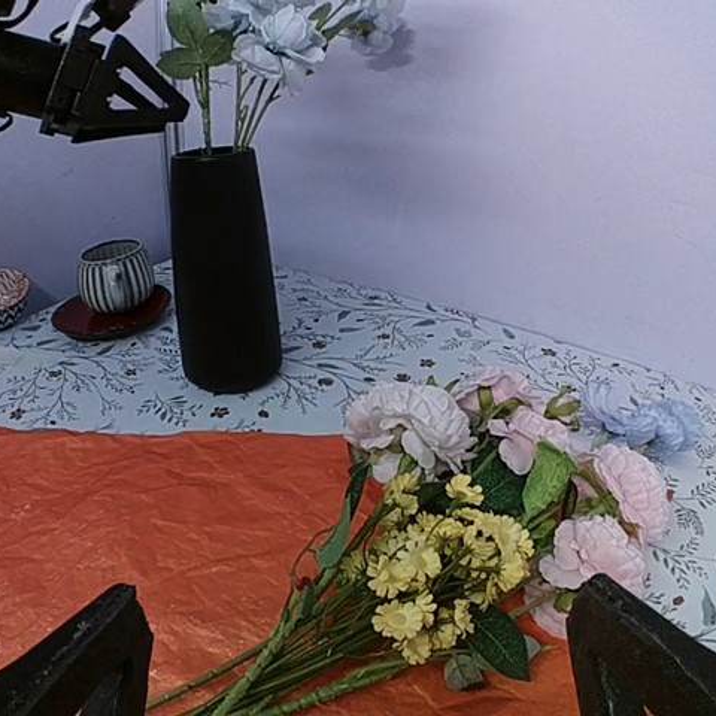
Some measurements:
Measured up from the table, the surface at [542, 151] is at 21.2 cm.
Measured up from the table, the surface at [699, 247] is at 14.9 cm.
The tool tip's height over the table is 16.6 cm.
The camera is 25.8 cm above the table.
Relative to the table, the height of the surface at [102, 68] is 28.7 cm.
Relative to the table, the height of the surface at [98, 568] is 0.0 cm.
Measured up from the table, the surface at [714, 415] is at 0.0 cm.
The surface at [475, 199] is 14.4 cm above the table.
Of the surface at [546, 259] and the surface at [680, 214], the surface at [680, 214] is higher.
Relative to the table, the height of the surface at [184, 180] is 19.4 cm.
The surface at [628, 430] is 5.2 cm above the table.
